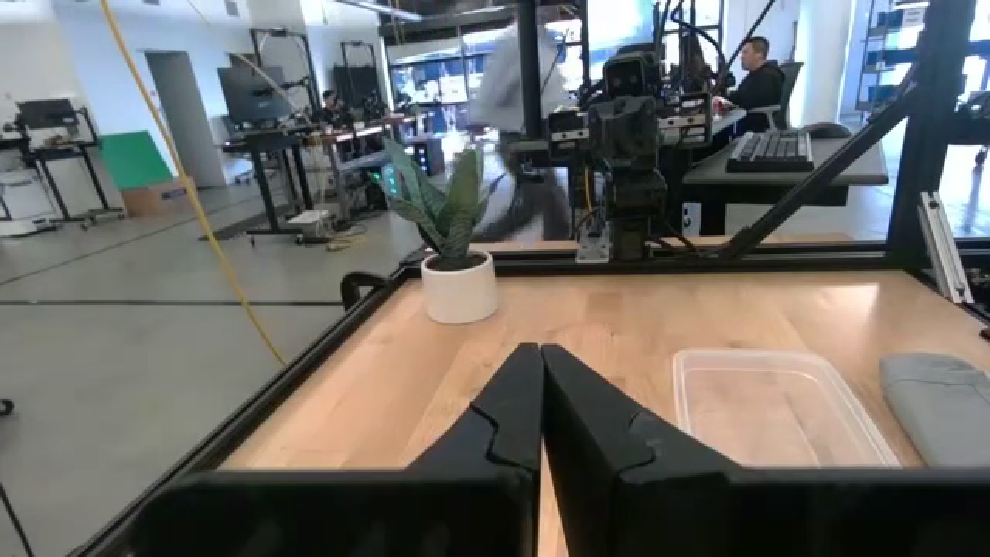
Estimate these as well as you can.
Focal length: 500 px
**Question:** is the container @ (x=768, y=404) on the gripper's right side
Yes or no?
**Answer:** Yes.

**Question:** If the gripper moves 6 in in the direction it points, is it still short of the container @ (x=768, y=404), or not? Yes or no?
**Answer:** Yes.

